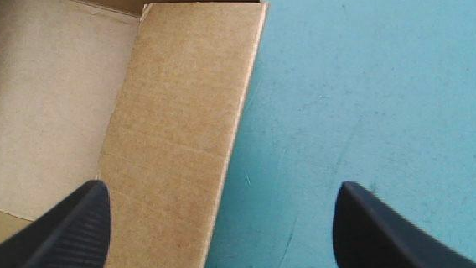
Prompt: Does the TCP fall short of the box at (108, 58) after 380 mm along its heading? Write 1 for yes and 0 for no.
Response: 0

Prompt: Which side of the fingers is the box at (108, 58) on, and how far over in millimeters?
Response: Left by 89 mm

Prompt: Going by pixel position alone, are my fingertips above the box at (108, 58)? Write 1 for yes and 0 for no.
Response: 0

